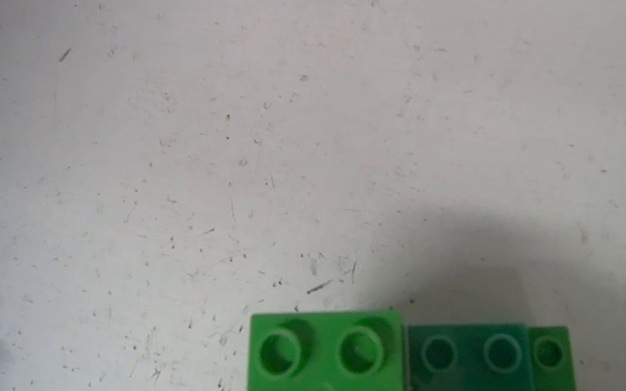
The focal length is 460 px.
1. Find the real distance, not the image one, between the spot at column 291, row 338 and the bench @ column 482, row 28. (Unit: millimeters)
About 179 mm, straight-line.
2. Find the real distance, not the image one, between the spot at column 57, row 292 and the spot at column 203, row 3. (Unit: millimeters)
About 154 mm, straight-line.
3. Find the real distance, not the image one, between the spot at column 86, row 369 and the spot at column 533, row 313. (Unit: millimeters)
About 189 mm, straight-line.
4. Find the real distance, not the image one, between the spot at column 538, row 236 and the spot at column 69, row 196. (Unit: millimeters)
About 217 mm, straight-line.
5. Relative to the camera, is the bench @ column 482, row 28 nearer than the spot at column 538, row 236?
no
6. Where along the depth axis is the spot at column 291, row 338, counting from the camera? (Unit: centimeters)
It's 9.0 cm away.
